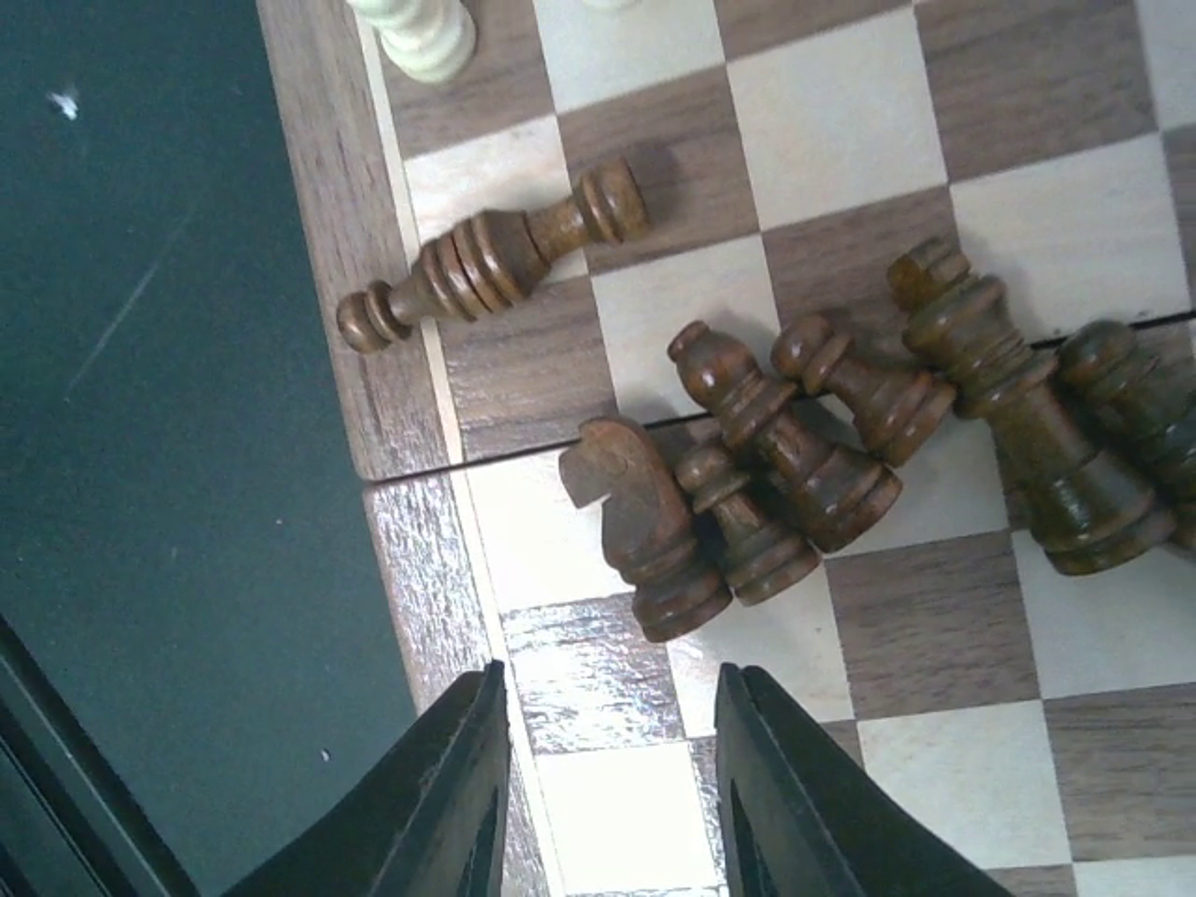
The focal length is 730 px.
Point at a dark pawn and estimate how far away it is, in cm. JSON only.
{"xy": [899, 406], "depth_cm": 10.9}
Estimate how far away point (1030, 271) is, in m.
0.117
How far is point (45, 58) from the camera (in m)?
0.181
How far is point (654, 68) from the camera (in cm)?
12.7
